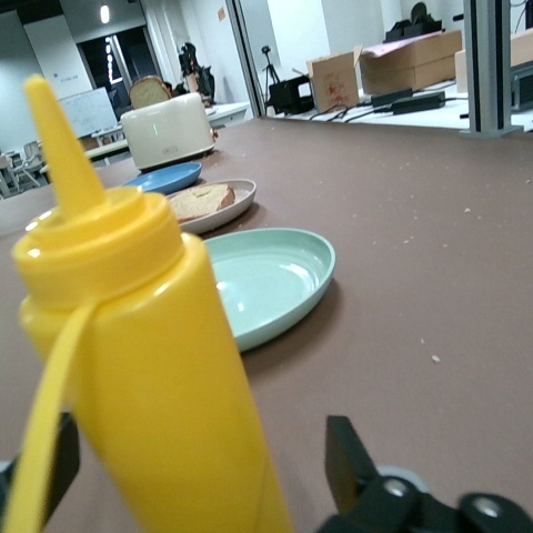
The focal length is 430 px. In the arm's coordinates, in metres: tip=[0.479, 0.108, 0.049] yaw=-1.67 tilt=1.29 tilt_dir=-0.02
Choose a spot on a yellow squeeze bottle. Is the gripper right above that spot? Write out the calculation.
Yellow squeeze bottle: pixel (143, 366)
Where the gripper would land: (246, 520)
Error right in the image ≈ 0.012 m (measured in the arm's xy plane; from this camera angle, the point appears left of the landing spot)
Error up in the image ≈ -0.056 m (measured in the arm's xy plane; from this camera angle, the point appears above the landing spot)
Image right, in the arm's axes = (cos(yaw), sin(yaw)) = (cos(-1.67), sin(-1.67)) = (-0.099, -0.995)
Image up, in the arm's axes = (-sin(yaw), cos(yaw)) = (0.995, -0.099)
Move = error right × image right + error up × image up = 0.012 × (-0.099, -0.995) + (-0.056) × (0.995, -0.099) = (-0.057, -0.006) m
New position = tip + move = (0.479, 0.108) + (-0.057, -0.006) = (0.422, 0.102) m
Length of the move = √((-0.057)² + (-0.006)²) = 0.057 m
Lined up (within 0.02 m)? 0.057 ≥ 0.02, so no
